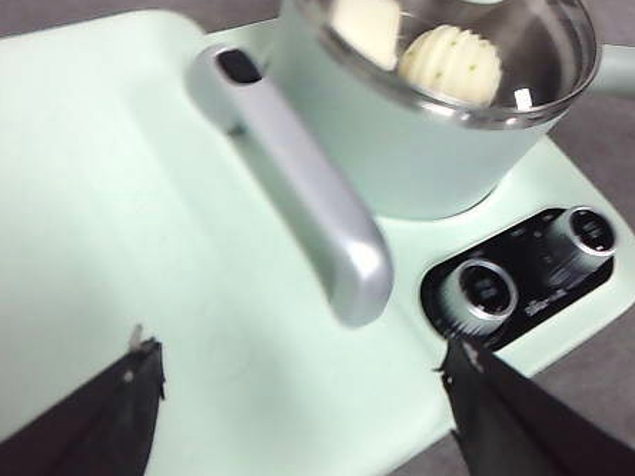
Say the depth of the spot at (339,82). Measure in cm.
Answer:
It's roughly 29.4 centimeters from the lens.
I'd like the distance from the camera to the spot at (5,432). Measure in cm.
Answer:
It's 22.2 centimeters away.
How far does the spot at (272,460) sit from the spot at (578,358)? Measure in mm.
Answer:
Roughly 242 millimeters.
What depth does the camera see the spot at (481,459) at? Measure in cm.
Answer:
The spot at (481,459) sits about 10.6 centimeters away.
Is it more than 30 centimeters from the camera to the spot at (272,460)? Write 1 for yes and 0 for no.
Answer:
0
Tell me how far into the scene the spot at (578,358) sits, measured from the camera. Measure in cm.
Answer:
40.5 centimeters or so.
